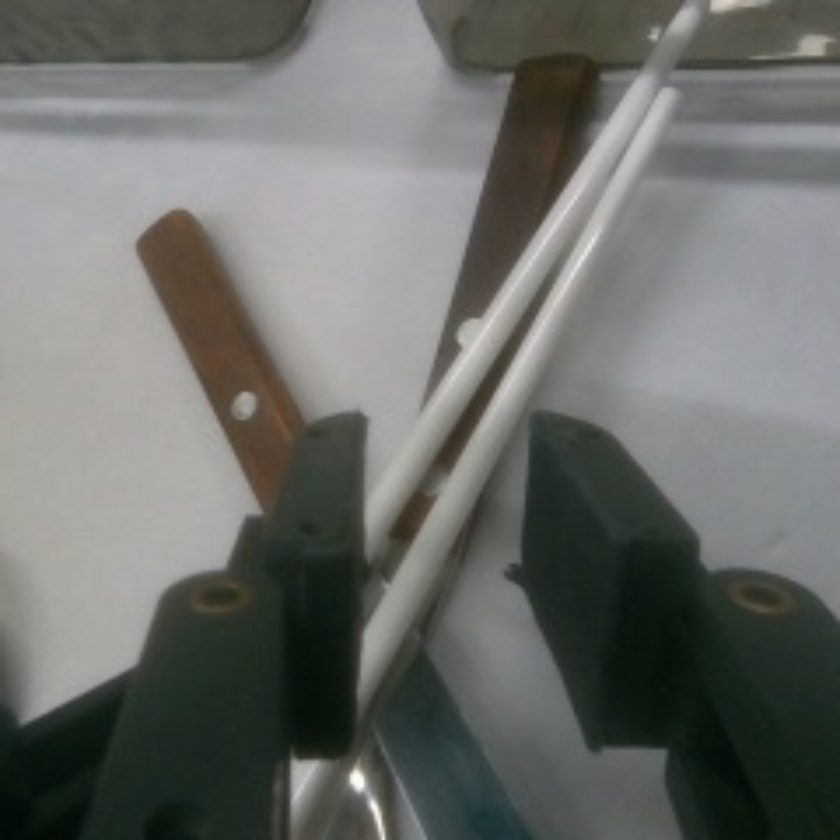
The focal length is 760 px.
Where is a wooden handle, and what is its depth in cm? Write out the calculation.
Location: (257, 411)
Endpoints: (198, 373), (261, 341)
Size in the image = √((261 − 198)² + (373 − 341)²) = 71 px
Real size ≈ 1.5 cm
Depth = focal length × real size / size in the image = 760 × 1.5 / 71 = 16.1 cm
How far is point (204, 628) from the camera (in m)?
0.066
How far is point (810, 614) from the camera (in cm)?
6.6
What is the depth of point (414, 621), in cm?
12.2
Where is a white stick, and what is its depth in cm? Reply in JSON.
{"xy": [397, 484], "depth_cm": 12.6}
